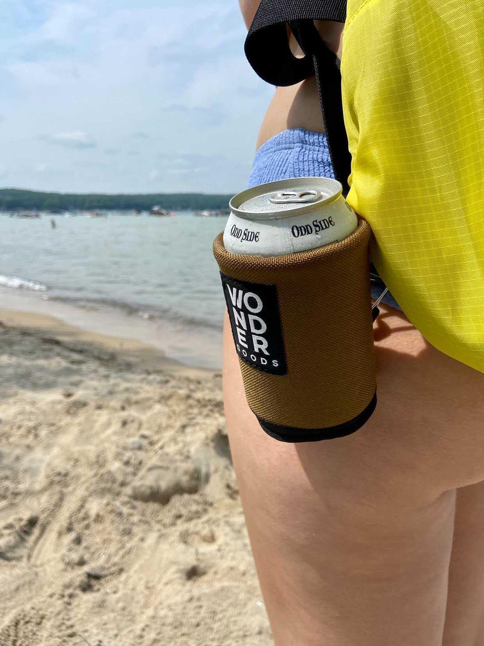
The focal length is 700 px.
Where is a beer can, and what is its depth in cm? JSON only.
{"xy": [288, 217], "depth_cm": 32.6}
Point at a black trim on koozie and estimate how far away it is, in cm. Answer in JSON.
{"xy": [318, 432], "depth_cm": 36.1}
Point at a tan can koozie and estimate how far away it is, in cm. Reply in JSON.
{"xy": [304, 337], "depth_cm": 34.2}
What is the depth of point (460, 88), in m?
0.298
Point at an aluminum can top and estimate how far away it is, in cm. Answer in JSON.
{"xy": [285, 197], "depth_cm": 34.2}
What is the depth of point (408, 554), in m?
0.408
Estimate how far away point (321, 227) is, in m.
0.326
